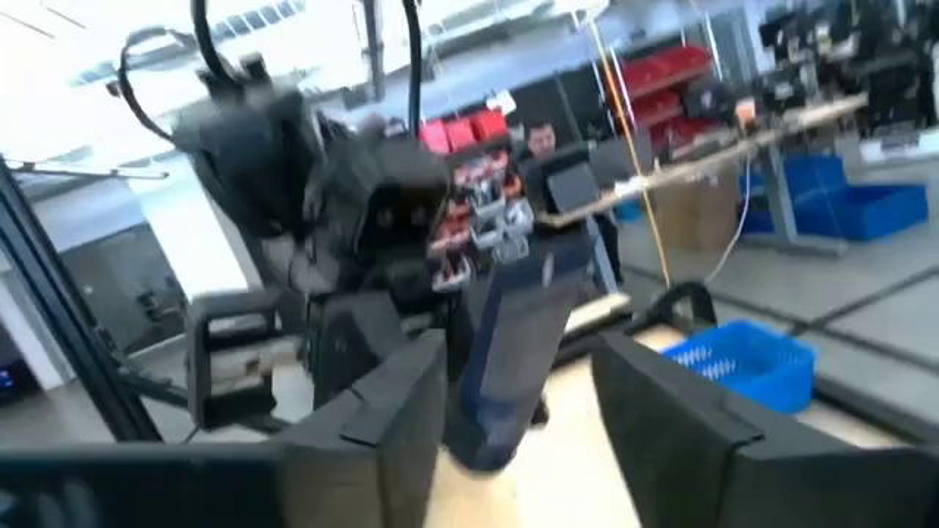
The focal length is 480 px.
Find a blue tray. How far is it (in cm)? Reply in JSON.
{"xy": [748, 358], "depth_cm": 53.2}
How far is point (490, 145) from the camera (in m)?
2.441
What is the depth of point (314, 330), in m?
0.206
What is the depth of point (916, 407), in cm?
149.6
